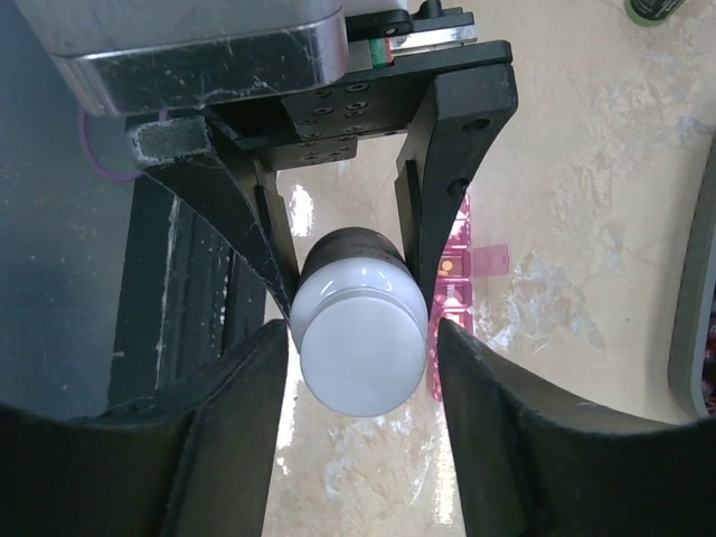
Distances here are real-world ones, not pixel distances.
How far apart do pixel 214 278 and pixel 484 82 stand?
1.288 ft

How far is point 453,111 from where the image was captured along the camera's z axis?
10.9 cm

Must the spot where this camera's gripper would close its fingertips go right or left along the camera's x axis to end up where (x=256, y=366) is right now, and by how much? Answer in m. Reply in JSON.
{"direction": "left", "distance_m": 0.025}

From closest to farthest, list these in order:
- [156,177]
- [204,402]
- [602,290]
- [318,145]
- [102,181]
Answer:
[204,402] < [156,177] < [318,145] < [602,290] < [102,181]

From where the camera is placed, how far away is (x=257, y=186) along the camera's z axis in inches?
6.15

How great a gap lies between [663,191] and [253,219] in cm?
45.2

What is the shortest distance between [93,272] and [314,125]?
16.35 inches

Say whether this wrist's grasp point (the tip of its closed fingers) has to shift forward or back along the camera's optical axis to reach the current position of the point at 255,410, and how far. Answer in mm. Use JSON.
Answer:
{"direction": "back", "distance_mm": 45}

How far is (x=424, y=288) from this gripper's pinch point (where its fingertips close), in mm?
45

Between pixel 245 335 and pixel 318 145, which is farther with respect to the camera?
pixel 245 335

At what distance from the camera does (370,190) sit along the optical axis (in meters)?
0.46

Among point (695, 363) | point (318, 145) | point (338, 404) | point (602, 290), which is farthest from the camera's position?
point (602, 290)

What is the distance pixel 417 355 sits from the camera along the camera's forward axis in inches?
5.28

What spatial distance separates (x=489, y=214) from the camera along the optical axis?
44.7cm

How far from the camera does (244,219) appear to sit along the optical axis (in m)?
0.15

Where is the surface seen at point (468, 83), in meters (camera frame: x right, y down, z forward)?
(0.025, -0.048, 0.109)

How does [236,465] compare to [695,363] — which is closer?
[236,465]

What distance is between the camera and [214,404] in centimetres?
7.9

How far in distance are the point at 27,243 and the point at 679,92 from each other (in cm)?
70.1

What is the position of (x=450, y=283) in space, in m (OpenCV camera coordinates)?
(0.080, 0.008, 0.424)

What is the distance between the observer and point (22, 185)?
468mm

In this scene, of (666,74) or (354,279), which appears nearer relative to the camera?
(354,279)

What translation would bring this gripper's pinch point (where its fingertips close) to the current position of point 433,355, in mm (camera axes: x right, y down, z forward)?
(66, 59, 278)

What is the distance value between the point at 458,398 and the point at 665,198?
1.447ft

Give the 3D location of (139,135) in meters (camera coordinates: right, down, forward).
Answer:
(-0.056, -0.034, 0.107)

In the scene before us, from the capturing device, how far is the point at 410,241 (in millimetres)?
179

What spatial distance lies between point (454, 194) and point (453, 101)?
45mm
